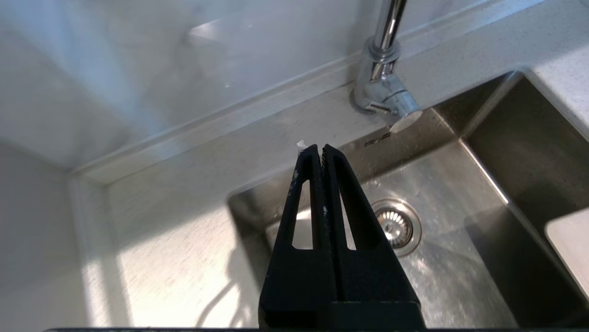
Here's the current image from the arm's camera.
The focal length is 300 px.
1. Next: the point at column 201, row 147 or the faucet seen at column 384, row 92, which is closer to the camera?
faucet seen at column 384, row 92
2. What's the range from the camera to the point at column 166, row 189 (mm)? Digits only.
434
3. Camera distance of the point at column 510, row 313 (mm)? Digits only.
490
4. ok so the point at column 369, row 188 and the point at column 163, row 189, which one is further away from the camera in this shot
point at column 369, row 188
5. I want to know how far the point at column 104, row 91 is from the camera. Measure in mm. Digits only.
323
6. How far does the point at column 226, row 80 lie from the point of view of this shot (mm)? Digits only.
384
